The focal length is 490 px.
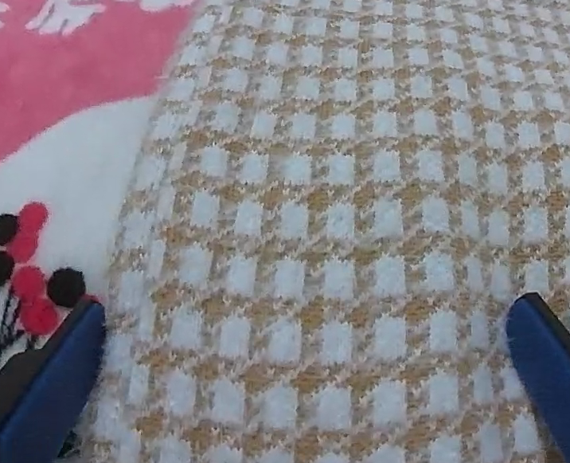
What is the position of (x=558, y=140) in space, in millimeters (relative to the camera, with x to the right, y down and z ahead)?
(74, -23, 116)

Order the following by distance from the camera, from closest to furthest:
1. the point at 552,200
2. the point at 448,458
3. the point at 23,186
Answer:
the point at 448,458 < the point at 552,200 < the point at 23,186

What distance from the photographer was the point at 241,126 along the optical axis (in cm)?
12.3

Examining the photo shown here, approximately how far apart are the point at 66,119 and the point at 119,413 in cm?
9.4

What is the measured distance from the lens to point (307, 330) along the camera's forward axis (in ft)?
0.329

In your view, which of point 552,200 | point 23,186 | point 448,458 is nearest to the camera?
point 448,458

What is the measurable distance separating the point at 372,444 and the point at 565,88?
4.53 inches

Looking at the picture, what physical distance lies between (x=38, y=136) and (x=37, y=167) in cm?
1.2

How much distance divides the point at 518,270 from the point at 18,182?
0.137 m

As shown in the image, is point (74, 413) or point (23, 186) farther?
point (23, 186)

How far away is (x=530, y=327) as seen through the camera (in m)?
0.089

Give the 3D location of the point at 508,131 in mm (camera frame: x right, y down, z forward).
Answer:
(59, -25, 117)

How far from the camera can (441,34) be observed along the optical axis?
0.138m

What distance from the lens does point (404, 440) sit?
3.53 inches

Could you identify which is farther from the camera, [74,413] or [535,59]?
[535,59]

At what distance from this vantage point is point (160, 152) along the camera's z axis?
119 mm

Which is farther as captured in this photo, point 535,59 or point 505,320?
point 535,59

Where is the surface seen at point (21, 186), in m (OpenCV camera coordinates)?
(-0.078, -0.011, 0.129)

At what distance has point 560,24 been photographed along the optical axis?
14.4cm

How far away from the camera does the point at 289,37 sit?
14.0 centimetres

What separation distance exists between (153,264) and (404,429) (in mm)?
63

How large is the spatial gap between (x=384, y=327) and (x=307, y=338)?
1.6cm

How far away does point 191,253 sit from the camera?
0.107m
